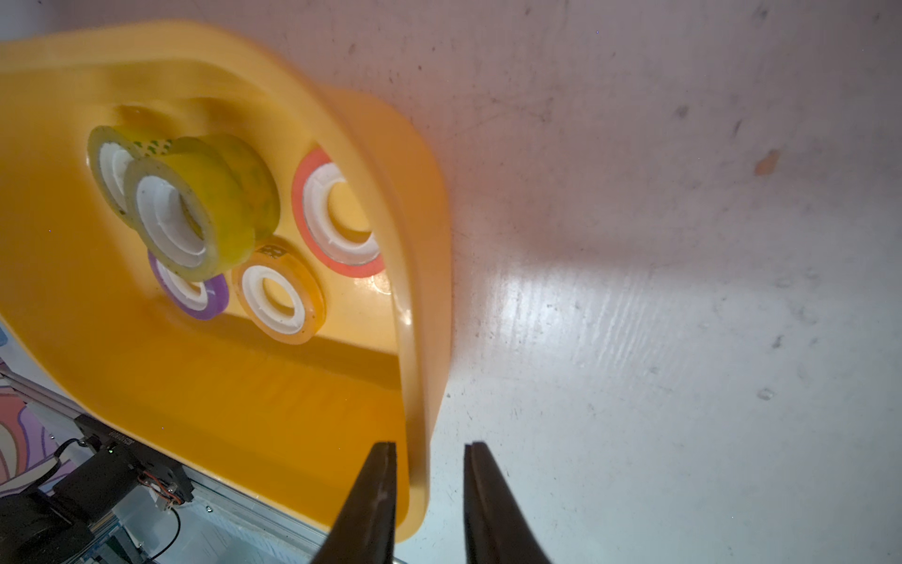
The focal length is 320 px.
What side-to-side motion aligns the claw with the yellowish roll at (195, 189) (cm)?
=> Left 9.8 cm
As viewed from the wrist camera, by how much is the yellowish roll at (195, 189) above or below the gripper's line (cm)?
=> Up 6.3 cm
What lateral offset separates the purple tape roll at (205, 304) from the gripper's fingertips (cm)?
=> Left 14.7 cm
